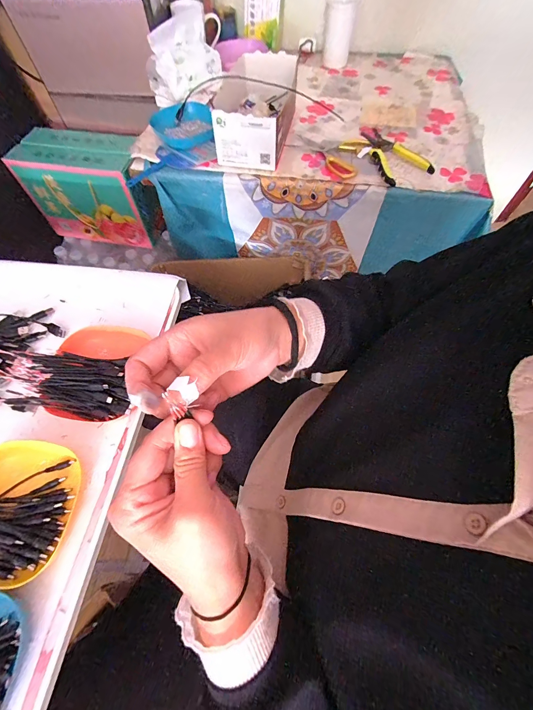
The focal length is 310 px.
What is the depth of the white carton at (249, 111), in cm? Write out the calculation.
Edge pixels: (255, 52), (255, 172)
Physical size parallel to the image plane ≈ 24.4 cm
Apparent size = 172 − 52 = 120 px
Distance from the camera = focal length × physical size ÷ apparent size = 310 × 24.4 ÷ 120 = 63.0 cm
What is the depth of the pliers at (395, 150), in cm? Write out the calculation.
Edge pixels: (361, 131), (433, 174)
Physical size parallel to the image plane ≈ 16.8 cm
Apparent size = √((433 − 361)² + (174 − 131)²) = 84 px
Distance from the camera = focal length × physical size ÷ apparent size = 310 × 16.8 ÷ 84 = 62.0 cm
